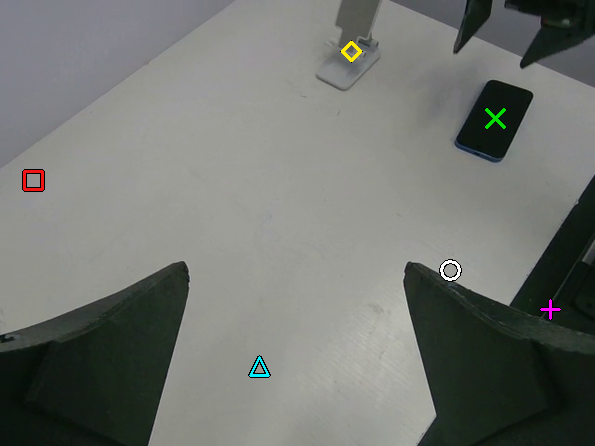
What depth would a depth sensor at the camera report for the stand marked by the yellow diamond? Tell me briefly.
56.8 centimeters from the camera.

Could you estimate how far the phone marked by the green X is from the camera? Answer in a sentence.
That's 53.5 centimeters.

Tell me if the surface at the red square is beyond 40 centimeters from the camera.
yes

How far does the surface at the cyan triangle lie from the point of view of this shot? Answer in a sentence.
The camera is 41.4 centimeters from the surface at the cyan triangle.

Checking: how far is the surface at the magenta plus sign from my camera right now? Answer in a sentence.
The camera is 41.7 centimeters from the surface at the magenta plus sign.

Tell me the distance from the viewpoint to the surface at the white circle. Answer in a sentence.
I'd estimate 44.6 centimeters.

